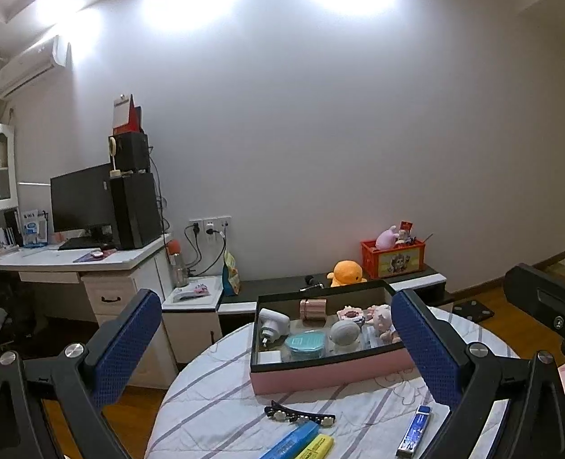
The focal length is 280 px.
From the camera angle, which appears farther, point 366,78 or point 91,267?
point 366,78

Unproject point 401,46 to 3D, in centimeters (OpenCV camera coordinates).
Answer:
(76.9, -113.3, 134.9)

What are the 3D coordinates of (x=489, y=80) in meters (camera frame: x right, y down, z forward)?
(1.545, -1.046, 1.389)

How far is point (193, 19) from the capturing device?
50.38 inches

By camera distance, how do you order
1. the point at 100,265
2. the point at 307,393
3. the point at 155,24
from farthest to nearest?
the point at 155,24 → the point at 100,265 → the point at 307,393

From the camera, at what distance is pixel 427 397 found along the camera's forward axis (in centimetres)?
29.0

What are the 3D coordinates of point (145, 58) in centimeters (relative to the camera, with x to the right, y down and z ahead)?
(-84.1, -104.3, 132.0)

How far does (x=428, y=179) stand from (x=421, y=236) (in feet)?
1.167

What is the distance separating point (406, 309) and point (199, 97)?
159.0 centimetres

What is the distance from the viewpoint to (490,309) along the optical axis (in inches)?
56.75

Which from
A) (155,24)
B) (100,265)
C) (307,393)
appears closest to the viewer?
(307,393)

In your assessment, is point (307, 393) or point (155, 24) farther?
point (155, 24)

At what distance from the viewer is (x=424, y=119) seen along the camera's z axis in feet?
4.758

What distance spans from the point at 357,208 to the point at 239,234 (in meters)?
0.688

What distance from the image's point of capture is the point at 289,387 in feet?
1.172

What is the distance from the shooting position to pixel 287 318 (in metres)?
0.496

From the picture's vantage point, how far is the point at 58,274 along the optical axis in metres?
1.010

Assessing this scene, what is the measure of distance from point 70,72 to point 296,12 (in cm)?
162.2

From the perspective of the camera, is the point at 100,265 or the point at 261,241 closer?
the point at 100,265

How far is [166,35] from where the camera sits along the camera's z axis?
50.93 inches

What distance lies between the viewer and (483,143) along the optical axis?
58.48 inches

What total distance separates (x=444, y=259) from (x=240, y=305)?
1342mm

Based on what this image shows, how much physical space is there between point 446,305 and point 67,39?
307.4 centimetres
